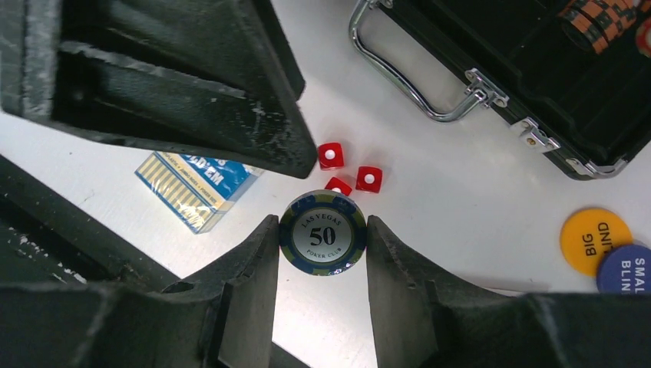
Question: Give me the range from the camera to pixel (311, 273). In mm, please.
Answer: 149 millimeters

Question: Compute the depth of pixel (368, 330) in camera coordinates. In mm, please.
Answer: 241 millimeters

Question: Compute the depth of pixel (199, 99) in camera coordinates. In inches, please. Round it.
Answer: 4 inches

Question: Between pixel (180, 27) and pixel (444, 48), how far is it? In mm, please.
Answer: 191 millimeters

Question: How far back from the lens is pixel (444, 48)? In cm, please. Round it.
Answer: 23 centimeters

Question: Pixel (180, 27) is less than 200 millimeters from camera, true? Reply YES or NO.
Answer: YES

